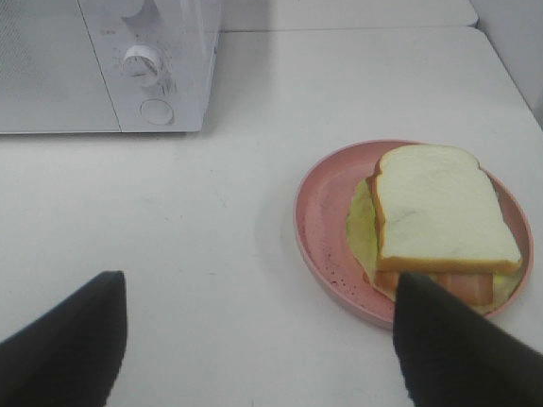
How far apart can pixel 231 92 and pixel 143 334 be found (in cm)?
33.5

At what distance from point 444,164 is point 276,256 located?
17.7 cm

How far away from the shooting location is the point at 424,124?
55.8 cm

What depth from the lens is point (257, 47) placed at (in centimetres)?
67.3

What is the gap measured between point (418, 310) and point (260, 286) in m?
0.32

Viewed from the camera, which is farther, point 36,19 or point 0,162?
point 0,162

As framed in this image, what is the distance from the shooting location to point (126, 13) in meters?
0.41

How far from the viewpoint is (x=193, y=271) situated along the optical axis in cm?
43.4

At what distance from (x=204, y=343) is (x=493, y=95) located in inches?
18.04

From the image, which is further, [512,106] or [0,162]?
[512,106]

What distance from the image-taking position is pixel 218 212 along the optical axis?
1.568 feet

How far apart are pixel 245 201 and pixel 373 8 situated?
43.3 centimetres

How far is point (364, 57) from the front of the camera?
0.65m

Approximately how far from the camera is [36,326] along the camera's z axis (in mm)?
87

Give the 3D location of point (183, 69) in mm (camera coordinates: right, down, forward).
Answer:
(-89, -135, 470)

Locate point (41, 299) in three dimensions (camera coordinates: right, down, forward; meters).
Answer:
(-0.204, 0.085, 0.421)

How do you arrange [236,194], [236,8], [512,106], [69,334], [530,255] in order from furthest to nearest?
[236,8], [512,106], [236,194], [530,255], [69,334]

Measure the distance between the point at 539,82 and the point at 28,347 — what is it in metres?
0.61

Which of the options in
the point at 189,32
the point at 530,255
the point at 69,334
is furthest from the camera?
the point at 189,32

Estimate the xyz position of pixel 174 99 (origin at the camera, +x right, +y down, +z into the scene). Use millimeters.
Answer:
(-104, -111, 500)

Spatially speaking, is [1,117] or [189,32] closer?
[189,32]

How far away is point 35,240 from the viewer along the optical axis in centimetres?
46.2

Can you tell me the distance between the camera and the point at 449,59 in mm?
644
